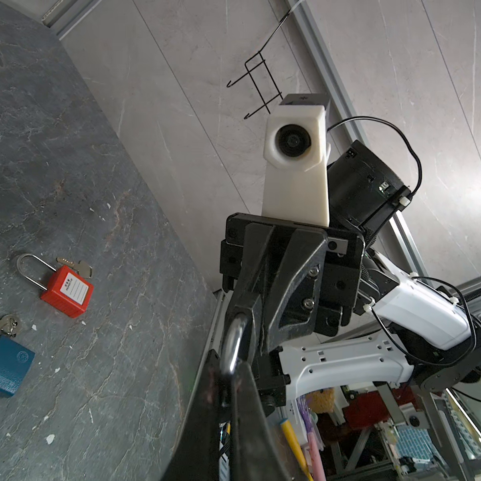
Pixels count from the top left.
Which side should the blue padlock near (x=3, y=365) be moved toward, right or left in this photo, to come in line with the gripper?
right

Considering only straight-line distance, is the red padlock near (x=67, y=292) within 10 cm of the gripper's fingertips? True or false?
false

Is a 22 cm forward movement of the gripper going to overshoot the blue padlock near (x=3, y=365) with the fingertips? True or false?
true

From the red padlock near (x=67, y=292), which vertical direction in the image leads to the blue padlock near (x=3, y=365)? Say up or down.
down

